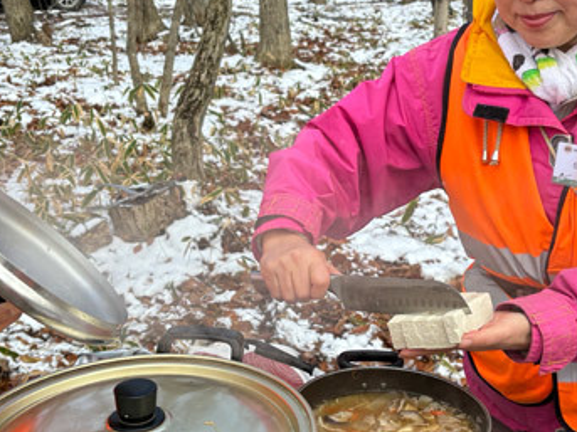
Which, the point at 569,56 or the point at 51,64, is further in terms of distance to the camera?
the point at 51,64

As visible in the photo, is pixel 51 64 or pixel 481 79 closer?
pixel 481 79

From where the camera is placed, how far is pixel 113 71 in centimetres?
940

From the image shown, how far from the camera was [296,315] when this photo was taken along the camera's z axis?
496 cm

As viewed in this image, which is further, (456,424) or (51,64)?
(51,64)

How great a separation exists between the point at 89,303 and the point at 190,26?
12.0 m

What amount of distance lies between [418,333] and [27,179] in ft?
17.8

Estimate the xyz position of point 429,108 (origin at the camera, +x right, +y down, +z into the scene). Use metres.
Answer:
(0.39, -0.30, 2.13)

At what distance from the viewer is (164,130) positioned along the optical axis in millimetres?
7325

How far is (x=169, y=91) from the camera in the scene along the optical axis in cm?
770

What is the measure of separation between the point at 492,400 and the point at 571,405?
298 millimetres

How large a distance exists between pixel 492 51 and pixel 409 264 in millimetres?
3638

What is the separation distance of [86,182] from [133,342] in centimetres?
240

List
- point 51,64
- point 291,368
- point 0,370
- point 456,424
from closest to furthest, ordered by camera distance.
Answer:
point 456,424, point 291,368, point 0,370, point 51,64

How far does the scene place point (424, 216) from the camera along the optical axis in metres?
6.40

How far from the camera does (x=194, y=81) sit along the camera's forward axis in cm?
592

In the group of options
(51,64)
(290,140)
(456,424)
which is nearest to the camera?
(456,424)

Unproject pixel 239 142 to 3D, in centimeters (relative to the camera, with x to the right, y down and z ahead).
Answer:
(-46, -71, 752)

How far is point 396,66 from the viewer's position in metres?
2.19

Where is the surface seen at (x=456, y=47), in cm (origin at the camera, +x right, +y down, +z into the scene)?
(46, -46, 211)

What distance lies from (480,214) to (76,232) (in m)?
4.19

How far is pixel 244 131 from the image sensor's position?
25.7 feet

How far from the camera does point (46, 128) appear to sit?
7524 mm
